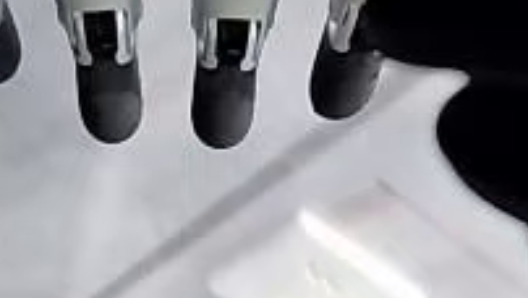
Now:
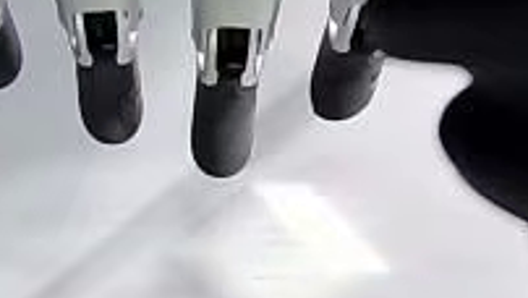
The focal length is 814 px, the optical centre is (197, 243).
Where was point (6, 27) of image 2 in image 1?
on the gripper
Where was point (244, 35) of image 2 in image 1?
on the gripper
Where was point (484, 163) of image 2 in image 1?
on the gripper
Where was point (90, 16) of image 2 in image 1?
on the gripper
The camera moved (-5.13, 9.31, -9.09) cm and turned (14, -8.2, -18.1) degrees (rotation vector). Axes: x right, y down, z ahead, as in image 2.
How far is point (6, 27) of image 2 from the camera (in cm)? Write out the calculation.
In image 1: it moves with the camera, so can't triangulate
Estimated depth ≈ 15.1 cm
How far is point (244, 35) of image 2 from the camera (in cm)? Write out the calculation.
In image 1: it moves with the camera, so can't triangulate
Estimated depth ≈ 14.8 cm
